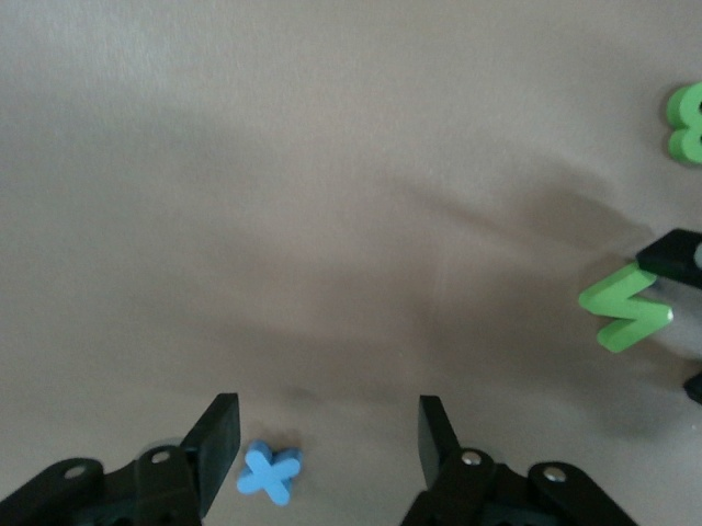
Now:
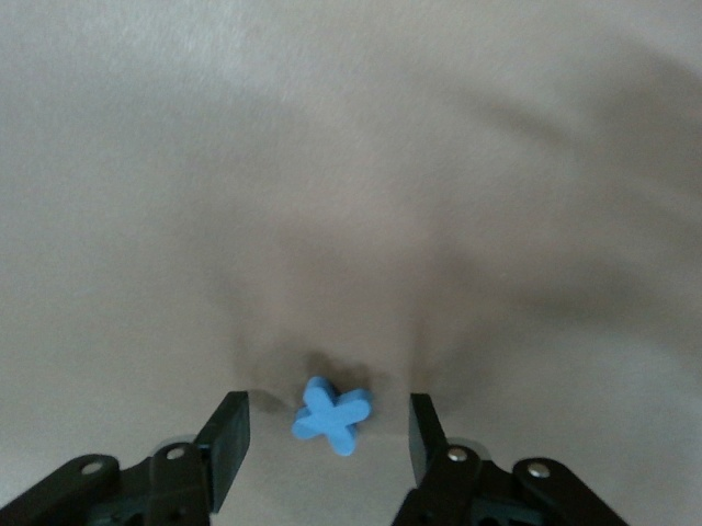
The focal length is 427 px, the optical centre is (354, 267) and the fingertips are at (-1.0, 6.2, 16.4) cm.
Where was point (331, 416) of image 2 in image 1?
[269, 473]
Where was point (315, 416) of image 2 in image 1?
[256, 474]
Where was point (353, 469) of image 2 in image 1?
[290, 515]
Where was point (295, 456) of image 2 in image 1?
[241, 506]
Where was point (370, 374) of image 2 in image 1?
[300, 436]
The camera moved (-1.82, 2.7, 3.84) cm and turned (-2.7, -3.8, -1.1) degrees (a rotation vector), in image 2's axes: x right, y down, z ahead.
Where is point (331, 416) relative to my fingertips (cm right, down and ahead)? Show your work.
Same point in image 1: (269, 473)
Lens distortion: small
Corrected for the turn = (269, 473) rotated by (2.7, 3.8, 1.1) degrees = (296, 445)
Shift in x = 296 − 331 = -35 px
Pixels from centre = 296 − 354 = -58 px
Depth = (focal length × move right − pixels from centre × move ahead) ÷ shift = (427 × (-1.82) − (-58) × 3.84) ÷ (-35) = (-777.14 − (-222.72)) ÷ (-35) = -554.42 ÷ (-35) = 15.8 cm
Right of the camera = (x − centre x) × depth ÷ focal length = (331 − 354) × 15.8 ÷ 427 = -0.9 cm
Down from the camera = (y − centre y) × depth ÷ focal length = (416 − 267) × 15.8 ÷ 427 = 5.5 cm
From the fingertips = (right, down, depth) − fingertips = (-0.9, 5.5, 15.8) − (-1.0, 6.2, 16.4) = (0.1, -0.7, -0.6) cm
If I closed now, would that point be between the fingertips? yes
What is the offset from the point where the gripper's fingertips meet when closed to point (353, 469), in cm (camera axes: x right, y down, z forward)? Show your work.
Same point in image 1: (290, 515)
Lens distortion: small
Corrected for the turn = (290, 515) rotated by (2.7, 3.8, 1.1) degrees = (316, 486)
Shift in x = 316 − 353 = -37 px
Pixels from centre = 316 − 354 = -38 px
Depth = (focal length × move right − pixels from centre × move ahead) ÷ shift = (427 × (-1.82) − (-38) × 3.84) ÷ (-37) = (-777.14 − (-145.92)) ÷ (-37) = -631.22 ÷ (-37) = 17.1 cm
Right of the camera = (x − centre x) × depth ÷ focal length = (353 − 354) × 17.1 ÷ 427 = 0.0 cm
Down from the camera = (y − centre y) × depth ÷ focal length = (469 − 267) × 17.1 ÷ 427 = 8.1 cm
From the fingertips = (right, down, depth) − fingertips = (0.0, 8.1, 17.1) − (-1.0, 6.2, 16.4) = (1.0, 1.9, 0.7) cm
If I closed now, would that point be between the fingertips? no
